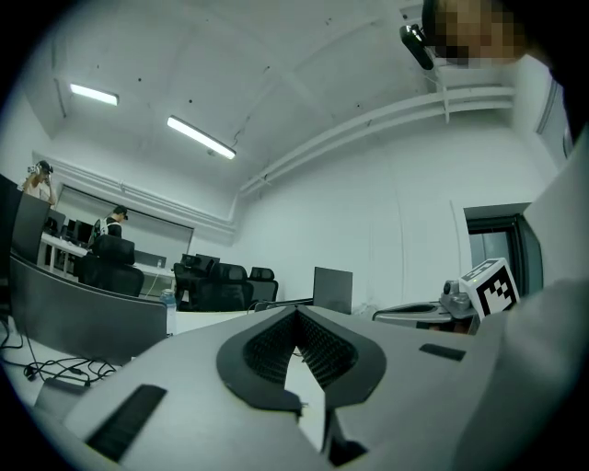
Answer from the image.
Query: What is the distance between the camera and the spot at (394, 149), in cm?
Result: It's 132.7 centimeters away.
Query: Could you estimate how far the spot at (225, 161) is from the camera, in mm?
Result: Looks like 2739 millimeters.
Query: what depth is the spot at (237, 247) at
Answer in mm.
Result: The camera is 3246 millimeters from the spot at (237, 247).
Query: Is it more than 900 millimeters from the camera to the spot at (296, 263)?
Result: yep
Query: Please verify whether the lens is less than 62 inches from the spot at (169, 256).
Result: nope
